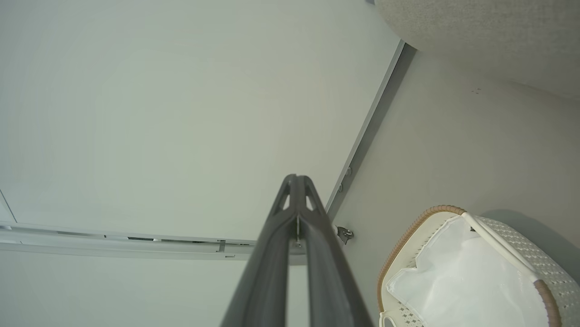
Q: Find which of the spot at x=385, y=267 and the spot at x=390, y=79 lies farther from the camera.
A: the spot at x=390, y=79
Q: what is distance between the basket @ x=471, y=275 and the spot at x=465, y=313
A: ~72 millimeters
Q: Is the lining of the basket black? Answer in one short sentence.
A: No, the lining of the basket is white.
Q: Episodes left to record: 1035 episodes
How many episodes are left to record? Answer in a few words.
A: 1035 episodes
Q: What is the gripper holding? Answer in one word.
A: Nothing
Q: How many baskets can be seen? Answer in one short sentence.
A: There is one basket in view.
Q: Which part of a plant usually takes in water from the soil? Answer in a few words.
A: The roots
